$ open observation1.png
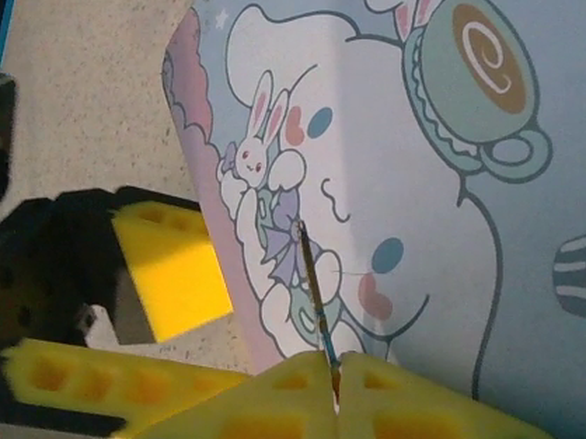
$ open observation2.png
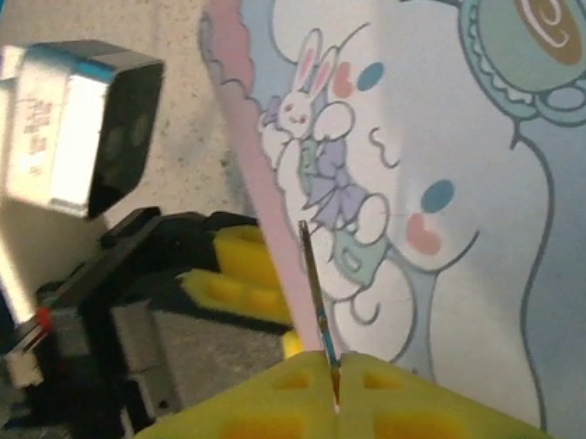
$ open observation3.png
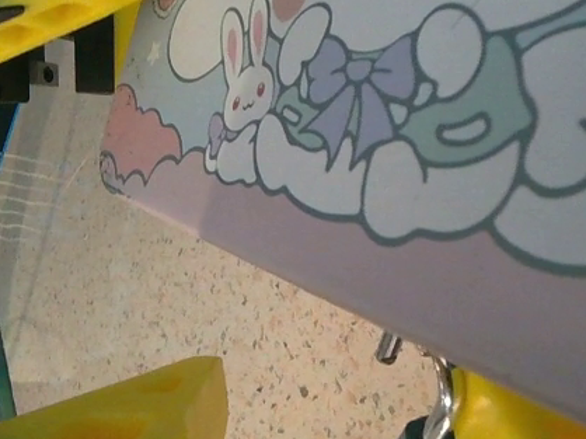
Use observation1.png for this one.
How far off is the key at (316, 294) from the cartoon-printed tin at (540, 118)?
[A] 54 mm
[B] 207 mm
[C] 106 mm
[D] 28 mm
[A] 54 mm
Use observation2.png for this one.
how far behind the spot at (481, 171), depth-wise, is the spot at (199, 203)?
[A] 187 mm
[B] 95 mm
[A] 187 mm
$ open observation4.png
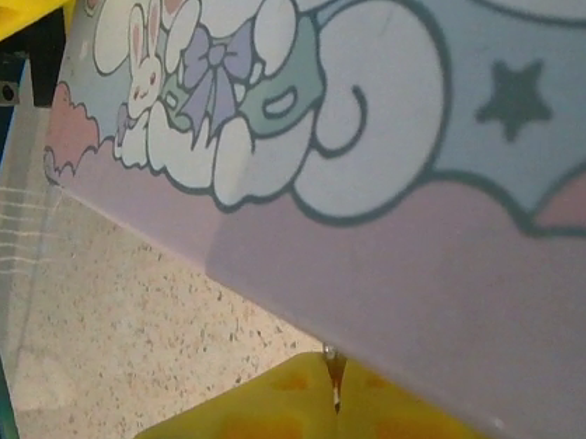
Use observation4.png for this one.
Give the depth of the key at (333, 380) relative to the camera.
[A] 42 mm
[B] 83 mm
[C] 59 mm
[B] 83 mm
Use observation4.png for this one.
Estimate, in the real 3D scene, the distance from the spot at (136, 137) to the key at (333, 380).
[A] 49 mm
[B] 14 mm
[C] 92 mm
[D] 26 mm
[A] 49 mm
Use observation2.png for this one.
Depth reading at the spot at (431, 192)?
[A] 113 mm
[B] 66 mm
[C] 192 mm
[A] 113 mm
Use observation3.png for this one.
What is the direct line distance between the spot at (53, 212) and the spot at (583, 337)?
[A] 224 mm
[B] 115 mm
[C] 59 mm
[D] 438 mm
[D] 438 mm
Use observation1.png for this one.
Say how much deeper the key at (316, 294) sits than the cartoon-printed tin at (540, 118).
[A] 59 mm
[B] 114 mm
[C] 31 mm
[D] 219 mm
[C] 31 mm
